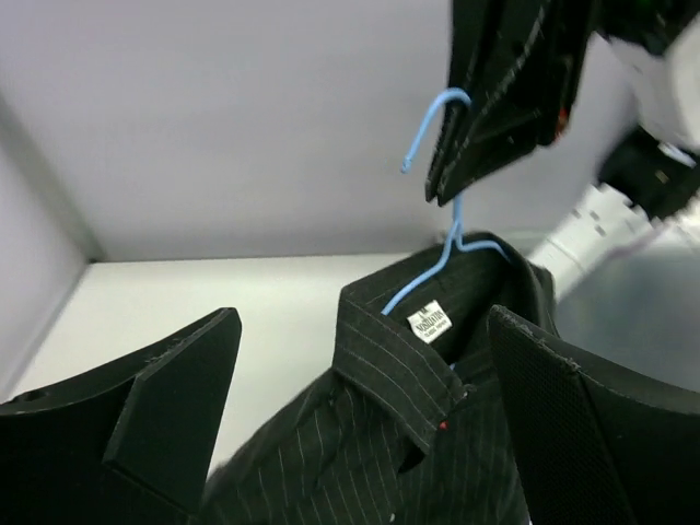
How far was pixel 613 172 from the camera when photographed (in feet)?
1.630

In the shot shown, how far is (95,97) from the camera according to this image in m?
0.667

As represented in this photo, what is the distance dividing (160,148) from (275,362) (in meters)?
0.415

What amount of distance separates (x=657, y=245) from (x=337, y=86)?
0.662 meters

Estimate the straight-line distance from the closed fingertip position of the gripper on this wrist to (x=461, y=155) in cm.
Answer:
11.6

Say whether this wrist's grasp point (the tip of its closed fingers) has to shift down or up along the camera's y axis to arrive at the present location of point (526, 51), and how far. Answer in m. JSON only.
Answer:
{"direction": "up", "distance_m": 0.122}

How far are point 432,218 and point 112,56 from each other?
594 mm

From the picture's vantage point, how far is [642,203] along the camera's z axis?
1.540 ft

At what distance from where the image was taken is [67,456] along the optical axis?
0.065 metres

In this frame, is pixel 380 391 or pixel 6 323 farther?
pixel 6 323

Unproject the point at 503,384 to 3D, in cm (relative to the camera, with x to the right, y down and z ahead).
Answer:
(4.6, 3.7, 13.1)

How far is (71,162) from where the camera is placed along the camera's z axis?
75.3cm

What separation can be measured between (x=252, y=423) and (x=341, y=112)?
1.626 feet

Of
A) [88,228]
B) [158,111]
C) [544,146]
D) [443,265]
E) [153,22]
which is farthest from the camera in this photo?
[88,228]

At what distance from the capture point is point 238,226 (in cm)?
85.8

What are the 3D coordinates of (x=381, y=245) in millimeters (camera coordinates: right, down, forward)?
(53, -37, 892)

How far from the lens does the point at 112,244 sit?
0.897m

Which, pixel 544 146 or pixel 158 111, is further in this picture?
pixel 158 111

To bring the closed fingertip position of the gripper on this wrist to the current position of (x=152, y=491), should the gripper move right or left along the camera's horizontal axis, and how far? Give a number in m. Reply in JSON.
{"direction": "left", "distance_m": 0.044}

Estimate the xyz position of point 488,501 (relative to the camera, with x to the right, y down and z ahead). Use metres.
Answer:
(0.128, 0.229, 0.407)

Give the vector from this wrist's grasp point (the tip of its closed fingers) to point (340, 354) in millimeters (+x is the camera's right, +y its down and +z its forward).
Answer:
(-9, 31, 85)

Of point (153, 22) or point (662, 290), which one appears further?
point (662, 290)

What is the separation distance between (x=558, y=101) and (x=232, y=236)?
741 millimetres

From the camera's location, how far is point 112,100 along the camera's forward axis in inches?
26.36

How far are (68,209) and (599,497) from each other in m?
0.971

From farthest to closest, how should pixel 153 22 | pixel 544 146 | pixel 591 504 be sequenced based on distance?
pixel 153 22, pixel 544 146, pixel 591 504

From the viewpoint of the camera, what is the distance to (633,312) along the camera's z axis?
2.301 feet
